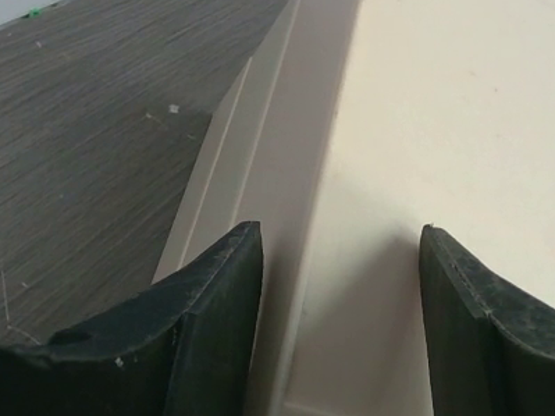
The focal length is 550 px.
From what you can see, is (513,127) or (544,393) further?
(513,127)

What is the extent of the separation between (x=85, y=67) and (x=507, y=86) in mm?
295

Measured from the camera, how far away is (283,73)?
22.7cm

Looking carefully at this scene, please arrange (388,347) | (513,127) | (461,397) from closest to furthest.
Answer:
1. (461,397)
2. (388,347)
3. (513,127)

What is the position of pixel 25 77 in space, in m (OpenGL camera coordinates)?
(-0.161, 0.085, -0.366)

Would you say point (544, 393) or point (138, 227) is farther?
point (138, 227)

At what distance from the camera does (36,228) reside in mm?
340

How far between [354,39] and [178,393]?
11.8 centimetres

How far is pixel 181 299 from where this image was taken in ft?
0.311

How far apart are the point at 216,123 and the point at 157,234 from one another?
0.268ft

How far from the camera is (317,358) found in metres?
0.123

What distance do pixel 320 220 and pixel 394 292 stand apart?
0.026m

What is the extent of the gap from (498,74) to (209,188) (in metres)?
0.155

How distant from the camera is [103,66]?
39.0 centimetres

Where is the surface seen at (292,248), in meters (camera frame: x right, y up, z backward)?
(0.004, -0.010, -0.135)

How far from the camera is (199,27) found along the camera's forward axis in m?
0.434

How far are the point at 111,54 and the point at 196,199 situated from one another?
15.2 cm

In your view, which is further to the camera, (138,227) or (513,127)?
(138,227)

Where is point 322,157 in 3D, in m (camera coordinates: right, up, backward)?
(0.012, 0.013, -0.143)

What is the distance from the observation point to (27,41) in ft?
1.228

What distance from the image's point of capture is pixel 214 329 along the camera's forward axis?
0.101 m

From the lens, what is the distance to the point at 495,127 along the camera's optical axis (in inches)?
6.98

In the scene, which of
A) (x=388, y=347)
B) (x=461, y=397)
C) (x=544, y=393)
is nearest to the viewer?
(x=544, y=393)
